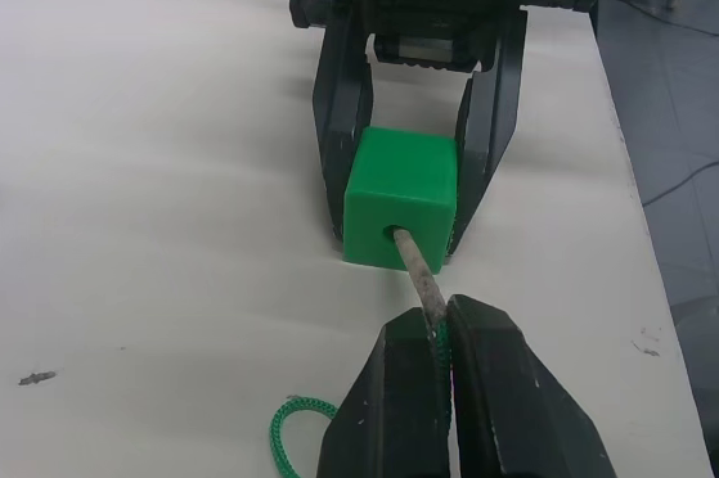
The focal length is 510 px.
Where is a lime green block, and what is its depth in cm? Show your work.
Pixel: (403, 172)
Edges: (346, 192), (455, 208)
Span in the image = sqrt((455 - 346)**2 + (208 - 192)**2) = 110 px
Actual span ~ 2.8 cm
Depth = focal length * actual span / span in the image = 510 * 2.8 / 110 = 13.0 cm
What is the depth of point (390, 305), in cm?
14.3
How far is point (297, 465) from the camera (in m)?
0.114
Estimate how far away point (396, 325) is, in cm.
8.3
